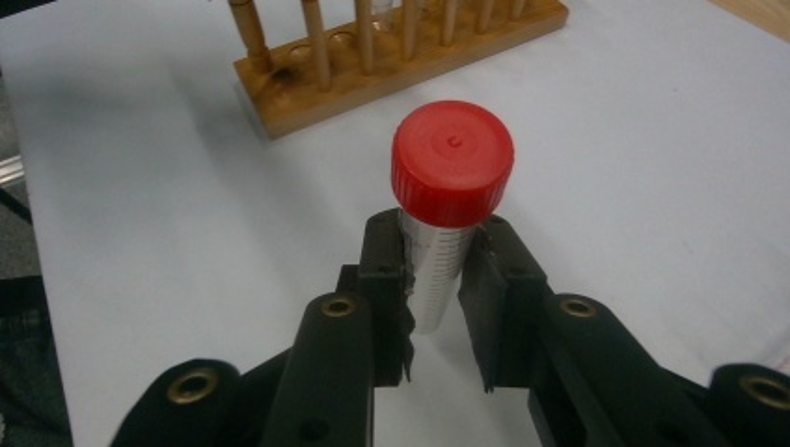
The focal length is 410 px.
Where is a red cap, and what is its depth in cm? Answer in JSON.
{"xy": [453, 144], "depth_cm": 6.1}
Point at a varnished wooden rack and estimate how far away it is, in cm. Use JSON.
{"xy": [313, 79], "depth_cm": 26.4}
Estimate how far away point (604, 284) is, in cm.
20.5
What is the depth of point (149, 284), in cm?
20.6
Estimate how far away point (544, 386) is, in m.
0.073
